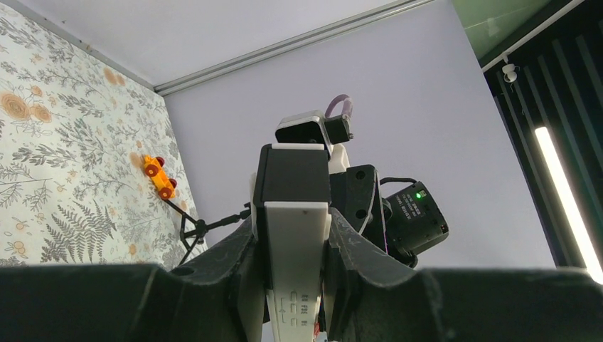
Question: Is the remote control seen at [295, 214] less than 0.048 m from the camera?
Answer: no

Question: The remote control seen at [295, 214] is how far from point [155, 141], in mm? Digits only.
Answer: 822

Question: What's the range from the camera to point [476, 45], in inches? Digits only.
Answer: 85.4

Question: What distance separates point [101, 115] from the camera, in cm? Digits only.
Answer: 61.5

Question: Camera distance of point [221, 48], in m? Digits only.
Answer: 0.864

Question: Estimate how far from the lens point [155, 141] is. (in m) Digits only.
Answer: 0.807

